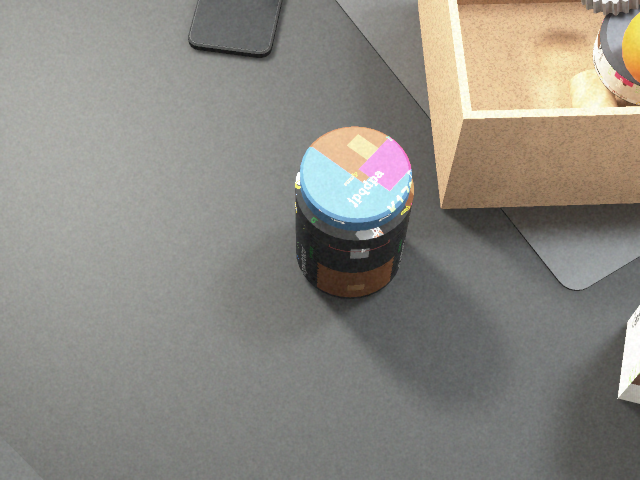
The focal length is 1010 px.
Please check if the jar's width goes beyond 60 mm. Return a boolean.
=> True
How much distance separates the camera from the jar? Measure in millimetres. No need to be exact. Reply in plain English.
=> It's roughly 627 mm from the lens.
